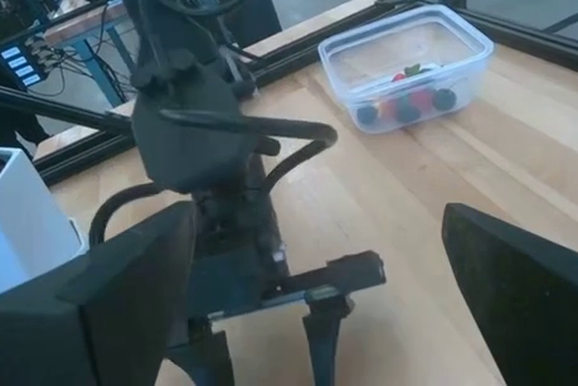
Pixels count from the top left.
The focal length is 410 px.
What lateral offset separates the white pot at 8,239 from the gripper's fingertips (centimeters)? 26.2 left
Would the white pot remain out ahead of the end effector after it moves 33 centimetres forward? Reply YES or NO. NO
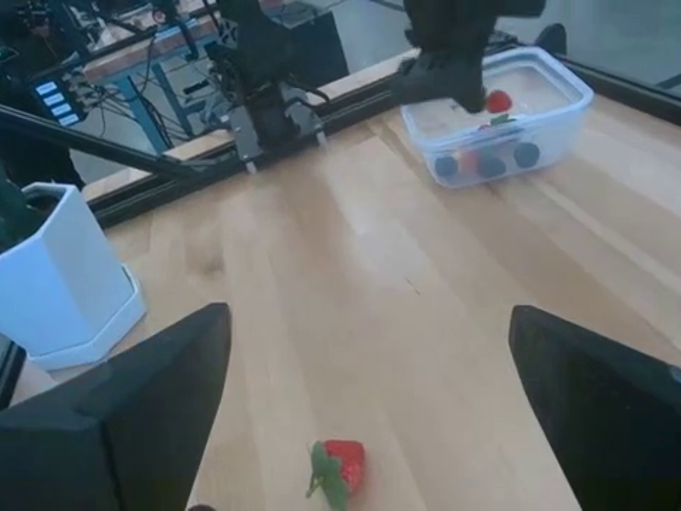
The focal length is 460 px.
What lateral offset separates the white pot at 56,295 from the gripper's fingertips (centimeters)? 25.3 left
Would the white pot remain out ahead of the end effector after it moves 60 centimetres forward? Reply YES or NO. NO
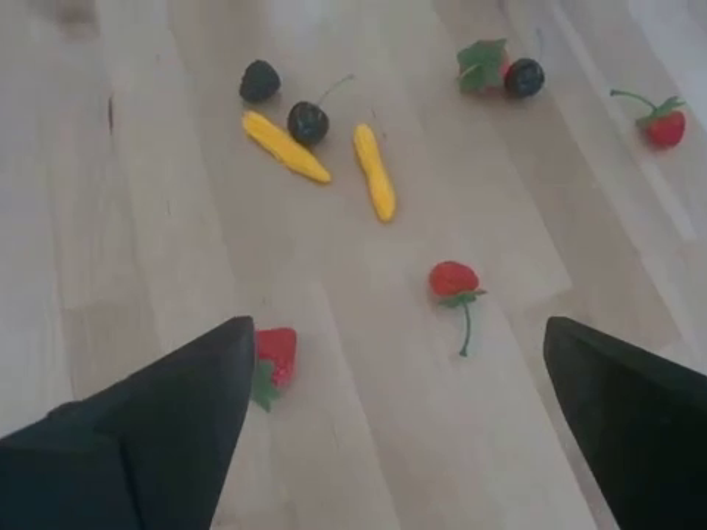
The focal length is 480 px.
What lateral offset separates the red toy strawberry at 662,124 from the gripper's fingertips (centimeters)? 18.4 right
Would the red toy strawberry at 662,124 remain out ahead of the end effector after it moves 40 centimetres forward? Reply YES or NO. NO
